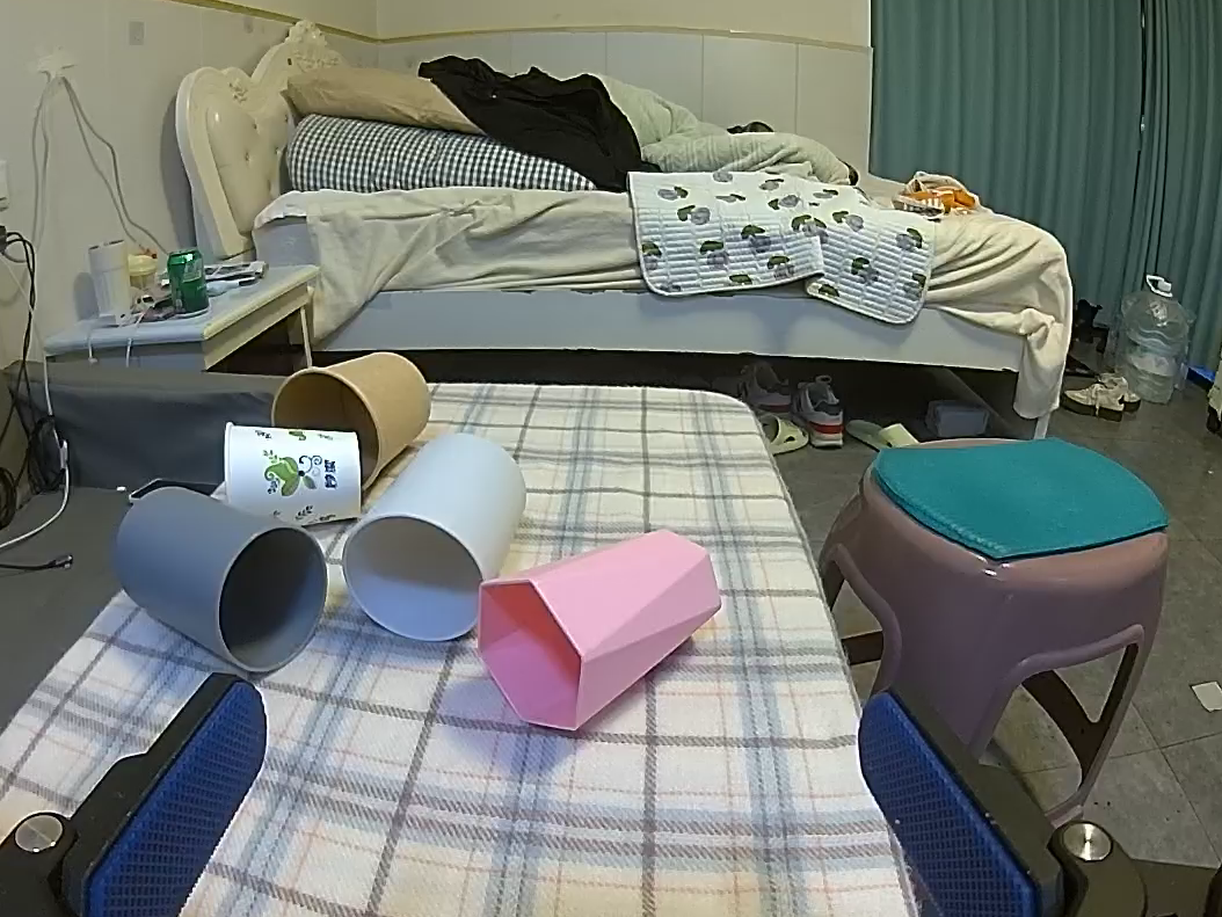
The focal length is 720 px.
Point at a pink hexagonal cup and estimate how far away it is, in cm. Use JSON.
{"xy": [575, 631], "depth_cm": 25.5}
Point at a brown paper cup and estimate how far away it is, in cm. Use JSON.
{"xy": [376, 395], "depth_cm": 44.6}
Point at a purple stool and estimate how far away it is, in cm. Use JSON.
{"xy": [974, 626], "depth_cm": 46.8}
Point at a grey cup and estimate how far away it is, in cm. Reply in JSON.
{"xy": [266, 563], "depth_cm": 34.4}
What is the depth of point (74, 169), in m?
1.057
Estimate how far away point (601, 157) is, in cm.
158.9
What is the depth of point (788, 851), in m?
0.223
